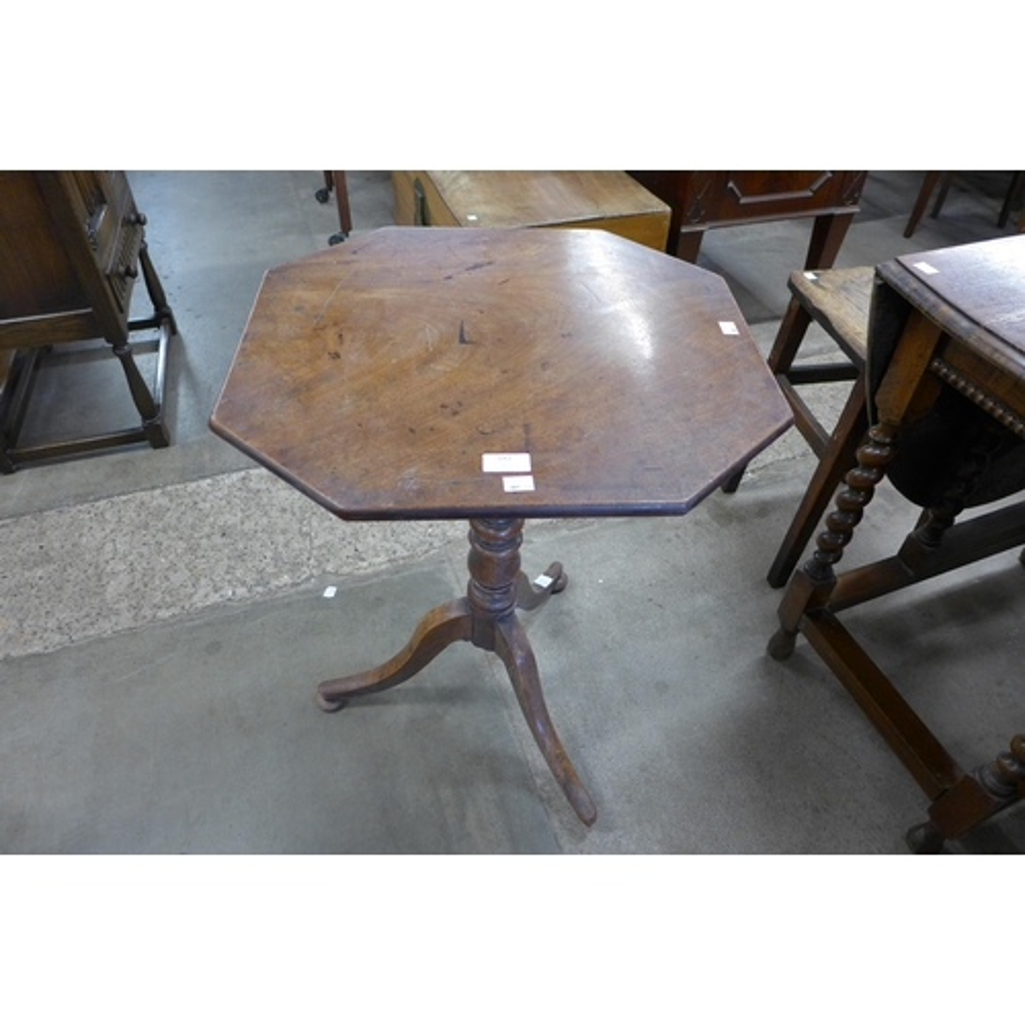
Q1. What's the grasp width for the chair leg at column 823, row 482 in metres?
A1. 0.04 metres

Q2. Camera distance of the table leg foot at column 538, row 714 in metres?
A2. 1.19 metres

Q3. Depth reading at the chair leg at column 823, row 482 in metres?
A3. 1.32 metres

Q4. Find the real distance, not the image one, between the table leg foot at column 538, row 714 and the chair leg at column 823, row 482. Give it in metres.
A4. 0.55 metres

